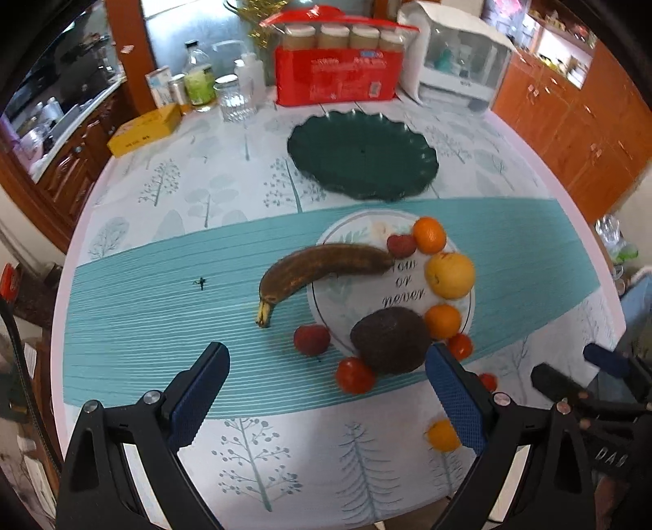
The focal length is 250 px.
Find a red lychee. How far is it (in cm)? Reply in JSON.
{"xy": [400, 246], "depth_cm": 26.6}
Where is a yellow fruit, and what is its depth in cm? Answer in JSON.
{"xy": [449, 274], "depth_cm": 23.2}
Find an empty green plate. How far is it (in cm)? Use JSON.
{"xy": [363, 163], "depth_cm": 35.7}
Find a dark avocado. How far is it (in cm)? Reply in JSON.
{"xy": [390, 341], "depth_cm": 19.7}
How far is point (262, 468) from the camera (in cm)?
18.2
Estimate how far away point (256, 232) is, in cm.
30.0
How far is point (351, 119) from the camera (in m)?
0.404
